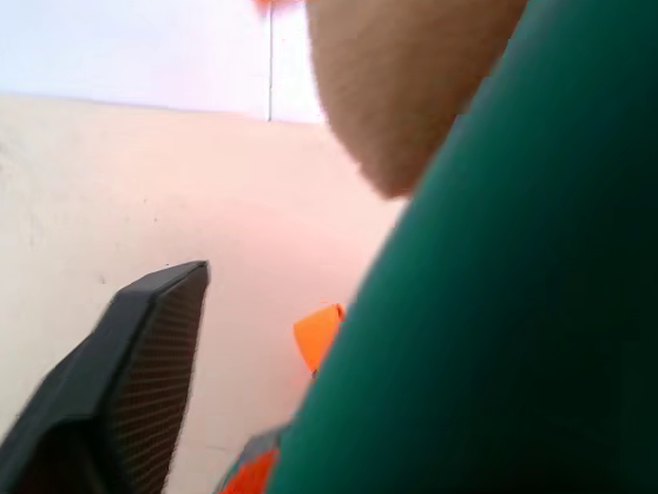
[INFO] the spot at pixel (447, 316) z distance from camera (centimetres): 5.3
[INFO] depth to the spot at pixel (138, 303) (centimetres): 7.2
[INFO] range to the spot at pixel (519, 143) (centimetres): 5.4
